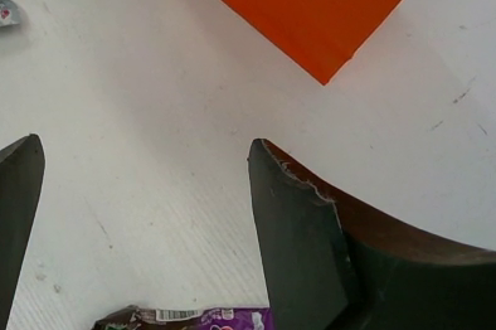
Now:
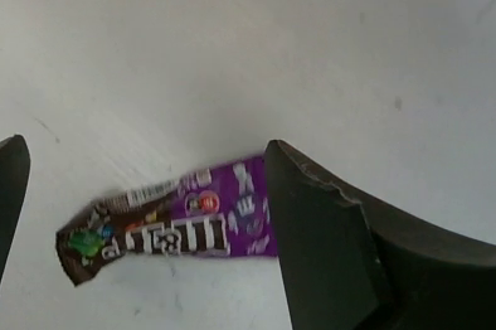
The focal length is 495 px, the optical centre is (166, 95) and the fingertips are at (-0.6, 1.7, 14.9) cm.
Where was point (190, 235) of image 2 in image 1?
out of view
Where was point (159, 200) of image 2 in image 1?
[182, 323]
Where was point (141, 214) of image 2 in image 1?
out of view
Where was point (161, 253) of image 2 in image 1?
out of view
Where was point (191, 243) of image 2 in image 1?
out of view
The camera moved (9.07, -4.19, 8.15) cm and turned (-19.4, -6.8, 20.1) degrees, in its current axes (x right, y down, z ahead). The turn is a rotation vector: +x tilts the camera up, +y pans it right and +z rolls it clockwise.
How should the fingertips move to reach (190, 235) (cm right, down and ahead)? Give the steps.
Same point in image 1: out of view, so can't triangulate
Depth ≈ 26.4 cm
Right of the camera = (x - centre x) × depth / focal length = (190 - 166) × 26.4 / 495 = 1.3 cm
Down from the camera = (y - centre y) × depth / focal length = (235 - 95) × 26.4 / 495 = 7.5 cm
Offset = (right, down, depth) - fingertips = (1.3, 7.5, 26.4) - (-0.6, 1.7, 14.9) = (1.9, 5.8, 11.5) cm
Would closing now pinch that exact spot? no
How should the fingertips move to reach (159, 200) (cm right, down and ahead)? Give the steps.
Same point in image 1: (182, 323)
Lens distortion: small
Corrected for the turn = (182, 323) rotated by (19.4, 6.8, -20.1) degrees = (281, 119)
Parallax in x = 281 - 159 = 122 px
Pixels from centre = 281 - 166 = 115 px
Depth = (focal length × move right - pixels from centre × move ahead) / parallax = (495 × 9.07 - 115 × 8.15) / 122 = (4489.65 - 937.25) / 122 = 3552.4 / 122 = 29.1 cm
Right of the camera = (x - centre x) × depth / focal length = (159 - 166) × 29.1 / 495 = -0.4 cm
Down from the camera = (y - centre y) × depth / focal length = (200 - 95) × 29.1 / 495 = 6.2 cm
Offset = (right, down, depth) - fingertips = (-0.4, 6.2, 29.1) - (-0.6, 1.7, 14.9) = (0.2, 4.5, 14.2) cm
Would closing now pinch that exact spot? no
